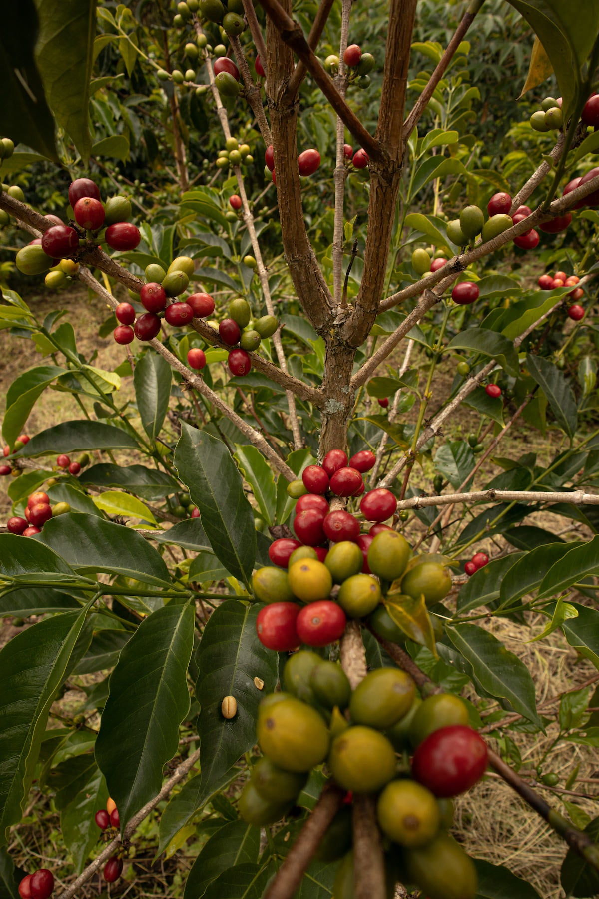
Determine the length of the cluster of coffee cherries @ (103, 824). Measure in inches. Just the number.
1.8
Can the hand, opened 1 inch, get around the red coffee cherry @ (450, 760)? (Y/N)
Y.
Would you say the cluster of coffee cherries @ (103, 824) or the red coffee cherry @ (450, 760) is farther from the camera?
cluster of coffee cherries
